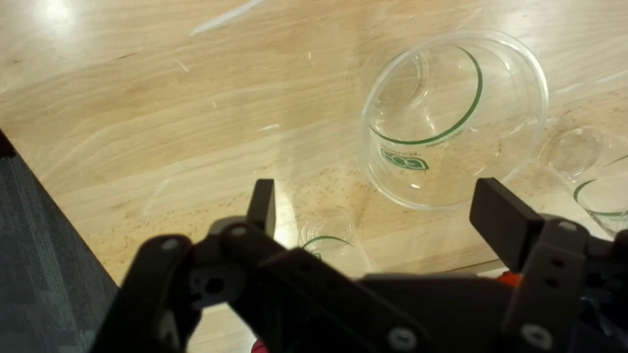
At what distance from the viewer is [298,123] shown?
289mm

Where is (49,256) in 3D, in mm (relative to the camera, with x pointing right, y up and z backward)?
(-988, -291, -1342)

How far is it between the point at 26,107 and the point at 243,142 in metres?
0.161

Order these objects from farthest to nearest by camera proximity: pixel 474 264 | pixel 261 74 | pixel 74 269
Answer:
pixel 74 269 > pixel 474 264 > pixel 261 74

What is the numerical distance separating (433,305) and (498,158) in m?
0.269

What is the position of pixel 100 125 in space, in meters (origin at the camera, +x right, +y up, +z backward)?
(-0.167, 0.041, -0.280)

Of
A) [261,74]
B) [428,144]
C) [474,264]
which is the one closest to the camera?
[261,74]

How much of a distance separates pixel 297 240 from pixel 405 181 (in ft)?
0.374

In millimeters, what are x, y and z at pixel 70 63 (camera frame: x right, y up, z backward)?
(-175, 83, -258)

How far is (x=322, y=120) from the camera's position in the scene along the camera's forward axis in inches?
11.38

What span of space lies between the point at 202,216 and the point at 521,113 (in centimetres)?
28.6

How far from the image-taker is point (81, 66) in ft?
0.852

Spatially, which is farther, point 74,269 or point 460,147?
point 74,269

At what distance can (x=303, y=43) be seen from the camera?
0.262 m

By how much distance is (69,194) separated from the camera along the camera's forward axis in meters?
0.306

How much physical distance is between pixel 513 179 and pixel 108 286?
1539mm

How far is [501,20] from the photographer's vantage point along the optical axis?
262 mm

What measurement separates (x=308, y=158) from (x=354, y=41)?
0.323ft

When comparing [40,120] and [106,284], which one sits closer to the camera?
[40,120]

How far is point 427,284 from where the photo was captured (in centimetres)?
9.1

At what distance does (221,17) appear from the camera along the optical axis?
251 mm

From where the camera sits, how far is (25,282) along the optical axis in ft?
4.572

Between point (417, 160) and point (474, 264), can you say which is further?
point (474, 264)
